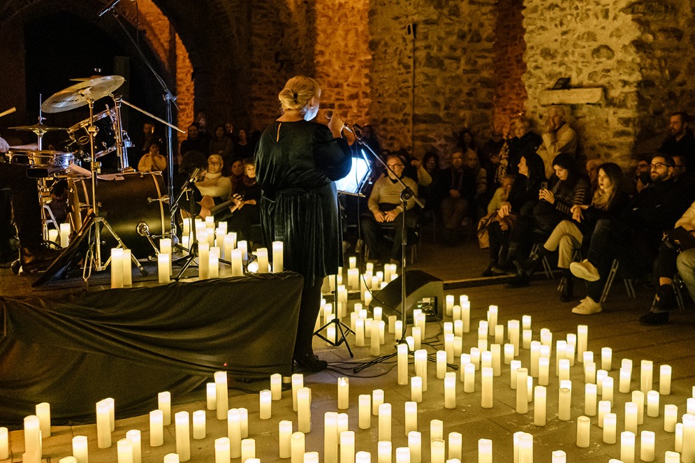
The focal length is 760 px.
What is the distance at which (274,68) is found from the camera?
15.6m

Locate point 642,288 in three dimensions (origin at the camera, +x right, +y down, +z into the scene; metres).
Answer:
(2.60, 0.50, 6.57)

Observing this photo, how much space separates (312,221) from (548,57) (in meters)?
4.76

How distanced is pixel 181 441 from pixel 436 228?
621cm

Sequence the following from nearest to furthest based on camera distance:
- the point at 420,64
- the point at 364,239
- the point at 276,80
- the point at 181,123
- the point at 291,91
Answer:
1. the point at 291,91
2. the point at 364,239
3. the point at 420,64
4. the point at 276,80
5. the point at 181,123

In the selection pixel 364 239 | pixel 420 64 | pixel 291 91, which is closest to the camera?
pixel 291 91

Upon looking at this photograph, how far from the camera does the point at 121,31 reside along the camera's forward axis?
23935mm

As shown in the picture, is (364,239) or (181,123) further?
(181,123)

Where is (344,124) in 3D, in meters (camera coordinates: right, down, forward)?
(-0.02, -0.62, 4.37)

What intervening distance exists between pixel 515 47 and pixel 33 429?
632 inches

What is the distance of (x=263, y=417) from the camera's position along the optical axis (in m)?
3.91

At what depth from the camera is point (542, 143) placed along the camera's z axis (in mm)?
7973

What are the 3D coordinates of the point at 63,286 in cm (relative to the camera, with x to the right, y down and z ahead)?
(-158, 30, 440)

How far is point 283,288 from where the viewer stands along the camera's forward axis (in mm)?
4402

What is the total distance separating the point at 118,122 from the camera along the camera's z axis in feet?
17.9

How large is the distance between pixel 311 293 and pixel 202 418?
1.16 meters

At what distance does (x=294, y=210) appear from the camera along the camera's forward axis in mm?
4496

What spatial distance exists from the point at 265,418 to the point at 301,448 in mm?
765

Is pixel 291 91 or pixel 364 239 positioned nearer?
pixel 291 91

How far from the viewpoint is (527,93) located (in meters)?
8.45

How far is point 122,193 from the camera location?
5059mm

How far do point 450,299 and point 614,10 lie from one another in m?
3.62

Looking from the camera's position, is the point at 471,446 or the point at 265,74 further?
the point at 265,74
